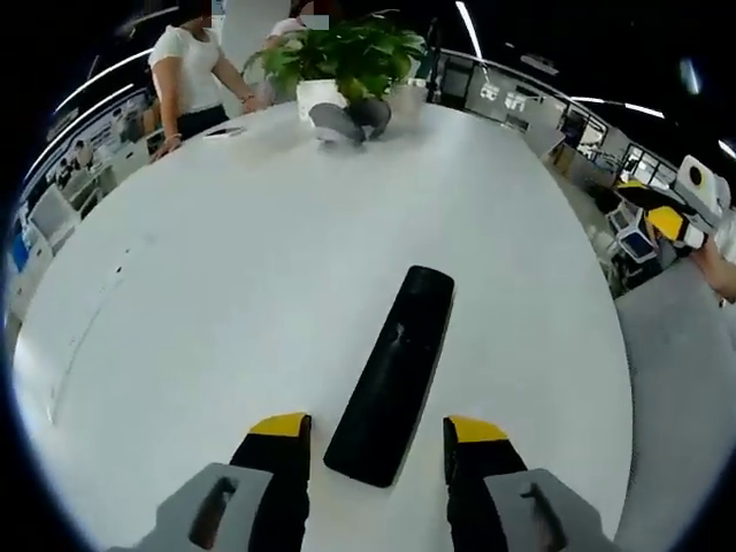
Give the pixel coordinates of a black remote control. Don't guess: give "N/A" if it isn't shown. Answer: x=391, y=374
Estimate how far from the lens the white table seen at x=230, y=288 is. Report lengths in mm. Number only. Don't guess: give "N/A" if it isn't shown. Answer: 172
